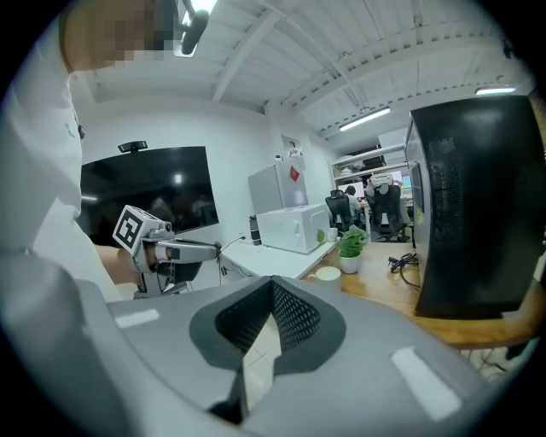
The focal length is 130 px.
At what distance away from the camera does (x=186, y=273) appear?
21.7 centimetres

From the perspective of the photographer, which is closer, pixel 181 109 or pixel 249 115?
pixel 181 109

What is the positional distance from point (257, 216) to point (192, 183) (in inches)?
23.95

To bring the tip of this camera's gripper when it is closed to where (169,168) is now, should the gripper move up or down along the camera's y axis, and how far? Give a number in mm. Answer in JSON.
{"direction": "up", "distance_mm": 431}

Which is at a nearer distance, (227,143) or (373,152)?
(227,143)

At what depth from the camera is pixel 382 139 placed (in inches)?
107.59

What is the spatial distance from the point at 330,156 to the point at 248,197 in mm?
2943

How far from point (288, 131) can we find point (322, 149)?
1429 mm

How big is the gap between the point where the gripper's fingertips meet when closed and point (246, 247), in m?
1.031

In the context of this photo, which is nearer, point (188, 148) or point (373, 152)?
point (188, 148)

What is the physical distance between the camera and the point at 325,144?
3256 millimetres

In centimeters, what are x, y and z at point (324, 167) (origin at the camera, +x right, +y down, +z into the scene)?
(127.2, -120.2, 298.8)

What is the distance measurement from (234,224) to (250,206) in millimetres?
326

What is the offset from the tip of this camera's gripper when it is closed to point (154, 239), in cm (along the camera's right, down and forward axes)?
(-19.5, -1.3, 6.6)

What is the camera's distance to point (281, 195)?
4.390 feet

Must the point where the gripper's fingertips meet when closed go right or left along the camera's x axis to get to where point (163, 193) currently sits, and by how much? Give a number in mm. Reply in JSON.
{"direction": "left", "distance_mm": 833}

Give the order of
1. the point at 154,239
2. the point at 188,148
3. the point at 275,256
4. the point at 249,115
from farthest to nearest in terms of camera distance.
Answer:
the point at 249,115 → the point at 188,148 → the point at 275,256 → the point at 154,239

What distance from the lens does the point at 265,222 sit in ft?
3.044

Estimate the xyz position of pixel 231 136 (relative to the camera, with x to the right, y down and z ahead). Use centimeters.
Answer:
(-57.6, -108.6, 157.1)

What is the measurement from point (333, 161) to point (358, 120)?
1.349 meters

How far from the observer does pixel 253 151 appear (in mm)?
1775

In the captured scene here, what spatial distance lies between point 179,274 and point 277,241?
0.694 meters

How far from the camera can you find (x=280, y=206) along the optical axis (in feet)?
4.504

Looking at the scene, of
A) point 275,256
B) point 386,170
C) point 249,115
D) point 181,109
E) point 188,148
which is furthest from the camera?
point 386,170

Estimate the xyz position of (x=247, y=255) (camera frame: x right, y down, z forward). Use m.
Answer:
(-0.182, 0.282, 0.884)

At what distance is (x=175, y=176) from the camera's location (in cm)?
86.1

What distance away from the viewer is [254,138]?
1.803 m
